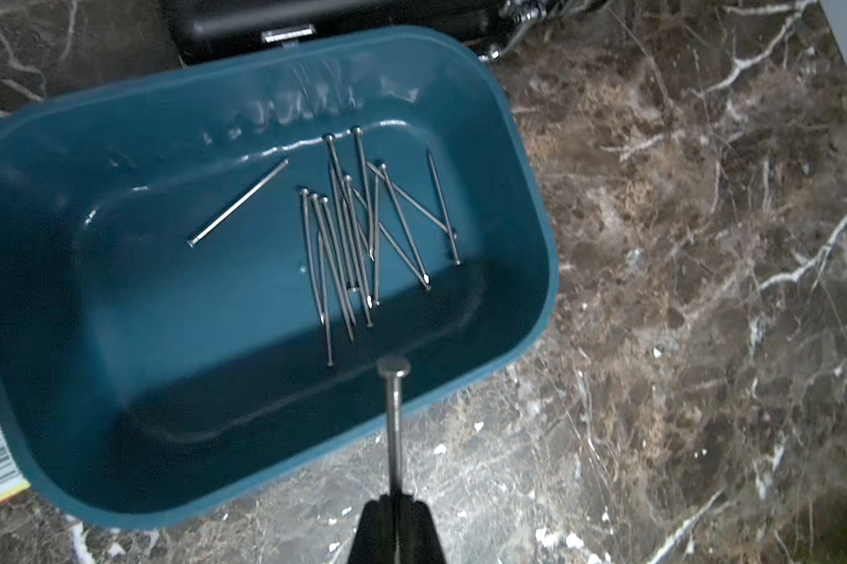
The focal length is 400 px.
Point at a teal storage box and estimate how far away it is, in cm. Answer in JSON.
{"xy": [25, 290], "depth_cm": 18.3}
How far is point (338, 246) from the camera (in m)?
0.243
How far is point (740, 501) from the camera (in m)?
0.303
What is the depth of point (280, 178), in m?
0.238
